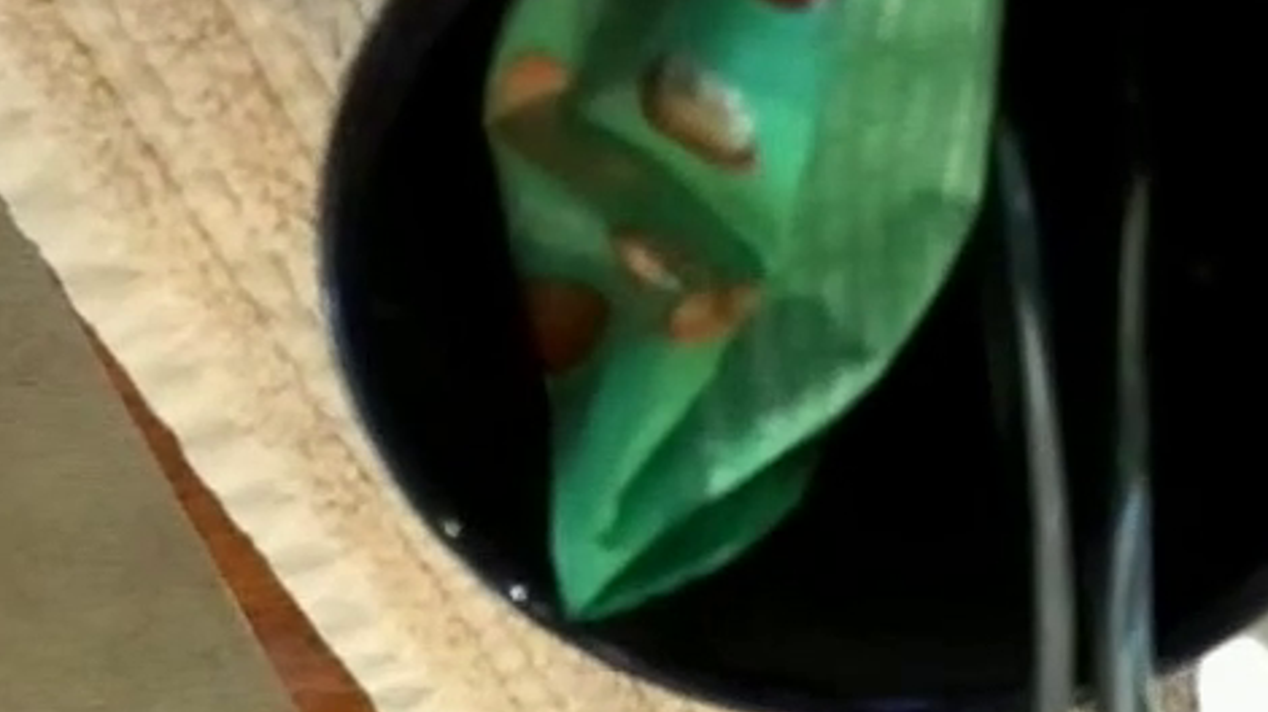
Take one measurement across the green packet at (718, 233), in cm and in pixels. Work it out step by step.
True span: about 3.9 cm
Endpoints: (517, 265), (983, 193)
Span in pixels = sqrt((983 - 517)^2 + (265 - 193)^2) = 472 px
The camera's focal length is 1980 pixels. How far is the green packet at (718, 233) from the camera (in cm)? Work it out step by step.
Depth = focal length * true span / span in pixels = 1980 * 3.9 / 472 = 16.4 cm
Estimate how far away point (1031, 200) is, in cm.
16.3
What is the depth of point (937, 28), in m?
0.137
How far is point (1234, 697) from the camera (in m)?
0.219
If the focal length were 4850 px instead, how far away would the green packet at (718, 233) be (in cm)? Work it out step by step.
Depth = focal length * true span / span in pixels = 4850 * 3.9 / 472 = 40.1 cm
